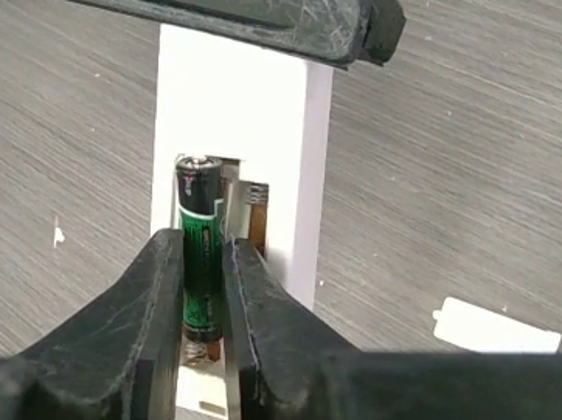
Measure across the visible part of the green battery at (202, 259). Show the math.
True span ≈ 4.1 cm
Opposite edges: (198, 156), (206, 342)
Span in pixels = √((206 - 198)² + (342 - 156)²) = 186 px
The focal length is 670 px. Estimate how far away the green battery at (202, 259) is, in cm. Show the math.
Distance from the camera = focal length × true span / span in pixels = 670 × 4.1 / 186 = 14.8 cm
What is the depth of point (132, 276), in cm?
11.4
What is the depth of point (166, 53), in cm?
14.8
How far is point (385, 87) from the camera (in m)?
0.435
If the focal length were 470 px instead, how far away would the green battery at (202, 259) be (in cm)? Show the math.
Distance from the camera = focal length × true span / span in pixels = 470 × 4.1 / 186 = 10.4 cm
